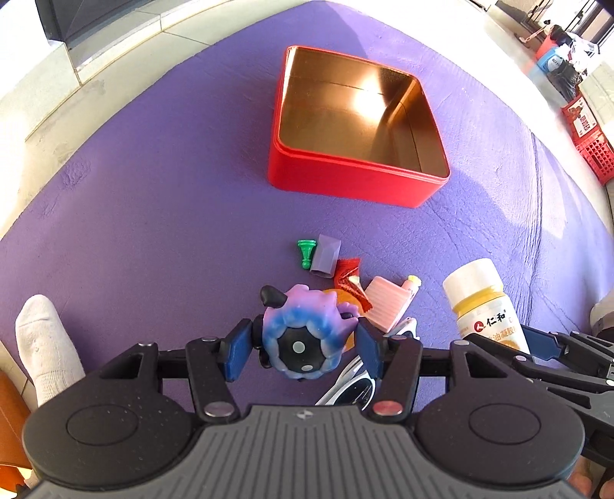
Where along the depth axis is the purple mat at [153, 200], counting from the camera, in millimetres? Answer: 249 millimetres
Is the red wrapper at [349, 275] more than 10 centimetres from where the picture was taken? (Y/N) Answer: Y
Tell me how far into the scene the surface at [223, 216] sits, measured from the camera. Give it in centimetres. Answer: 25.9 centimetres
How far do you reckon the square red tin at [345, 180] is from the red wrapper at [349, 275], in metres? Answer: 0.087 metres
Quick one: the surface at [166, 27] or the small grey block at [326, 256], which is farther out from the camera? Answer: the surface at [166, 27]
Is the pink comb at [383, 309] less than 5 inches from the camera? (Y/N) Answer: N
